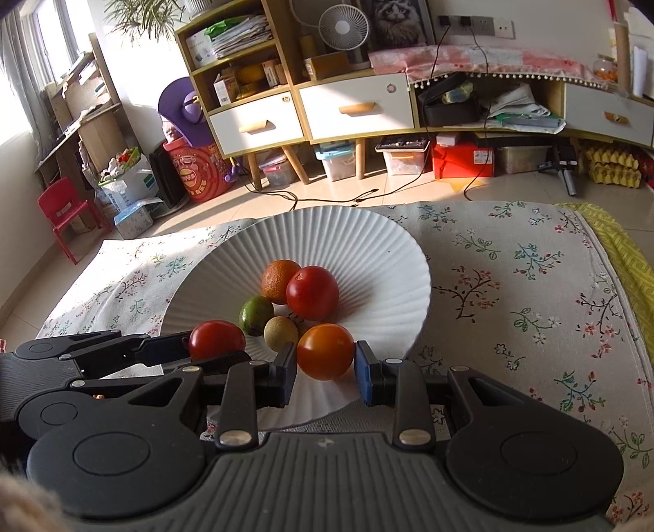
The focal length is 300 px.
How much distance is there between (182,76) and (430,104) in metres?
1.14

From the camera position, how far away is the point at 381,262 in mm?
230

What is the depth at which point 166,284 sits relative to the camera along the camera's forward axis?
336mm

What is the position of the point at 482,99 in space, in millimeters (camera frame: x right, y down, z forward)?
(524, -592, 782)

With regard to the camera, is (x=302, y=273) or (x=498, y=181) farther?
(x=498, y=181)

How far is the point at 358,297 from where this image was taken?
228mm

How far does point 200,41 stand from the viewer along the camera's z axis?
80.4 cm

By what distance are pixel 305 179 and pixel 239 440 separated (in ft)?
3.94

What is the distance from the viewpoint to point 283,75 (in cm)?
96.6

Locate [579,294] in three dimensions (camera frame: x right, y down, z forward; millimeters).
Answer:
(201, 13, 177)

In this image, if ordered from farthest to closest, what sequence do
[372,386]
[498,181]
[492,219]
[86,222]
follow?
[86,222] > [498,181] > [492,219] > [372,386]

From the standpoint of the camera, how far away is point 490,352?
175 mm

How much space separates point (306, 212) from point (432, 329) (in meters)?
0.16

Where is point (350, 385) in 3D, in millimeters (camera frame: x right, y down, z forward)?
(14, 56, 152)

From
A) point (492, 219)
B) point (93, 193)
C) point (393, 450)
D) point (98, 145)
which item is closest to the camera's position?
point (393, 450)

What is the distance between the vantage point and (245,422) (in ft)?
0.20

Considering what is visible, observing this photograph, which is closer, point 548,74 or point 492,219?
point 492,219

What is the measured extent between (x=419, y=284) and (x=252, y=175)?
1169mm

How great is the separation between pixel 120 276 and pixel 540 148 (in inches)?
48.95

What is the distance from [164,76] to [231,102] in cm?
60.5

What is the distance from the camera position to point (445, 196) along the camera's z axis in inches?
35.84

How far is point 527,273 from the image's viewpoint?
0.693ft

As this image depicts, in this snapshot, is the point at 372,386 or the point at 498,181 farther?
the point at 498,181
